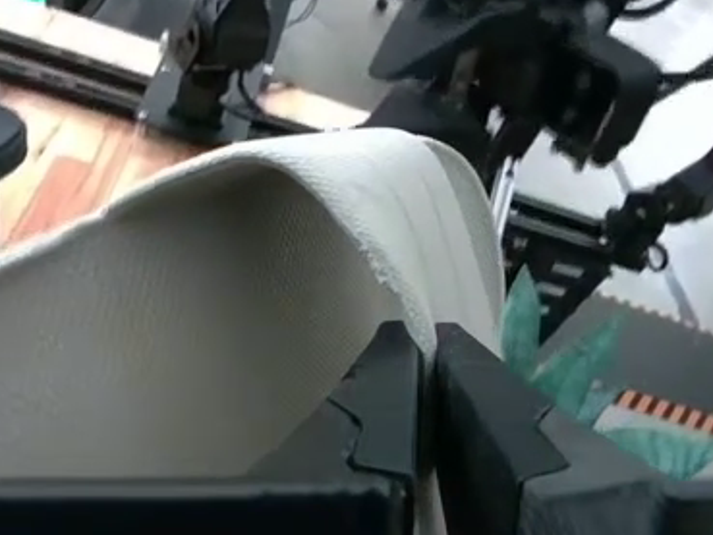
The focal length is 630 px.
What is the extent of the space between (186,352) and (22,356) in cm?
3.1

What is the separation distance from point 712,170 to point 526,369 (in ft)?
1.841

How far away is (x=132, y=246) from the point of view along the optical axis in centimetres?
12.7

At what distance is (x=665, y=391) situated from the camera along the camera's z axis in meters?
2.149

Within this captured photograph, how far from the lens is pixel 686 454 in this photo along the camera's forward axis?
14.32 inches

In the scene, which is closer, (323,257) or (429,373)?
(429,373)

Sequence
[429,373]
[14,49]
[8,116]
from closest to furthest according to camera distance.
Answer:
[429,373] → [8,116] → [14,49]

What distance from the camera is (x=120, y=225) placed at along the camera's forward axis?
0.412ft

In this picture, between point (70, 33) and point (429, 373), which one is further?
point (70, 33)

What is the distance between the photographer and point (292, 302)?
0.134 m

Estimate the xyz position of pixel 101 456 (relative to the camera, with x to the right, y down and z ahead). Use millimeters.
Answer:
(-53, 39, 132)

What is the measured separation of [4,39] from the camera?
729mm

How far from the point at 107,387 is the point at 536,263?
2.679 feet

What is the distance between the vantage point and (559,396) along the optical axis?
0.396 m

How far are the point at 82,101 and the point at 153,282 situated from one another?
2.240 feet

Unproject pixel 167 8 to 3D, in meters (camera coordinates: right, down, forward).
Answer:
(-0.684, -0.938, 2.250)

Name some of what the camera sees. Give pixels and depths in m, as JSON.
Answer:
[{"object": "pale grey slide", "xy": [420, 309], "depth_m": 0.099}]

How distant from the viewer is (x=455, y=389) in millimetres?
80
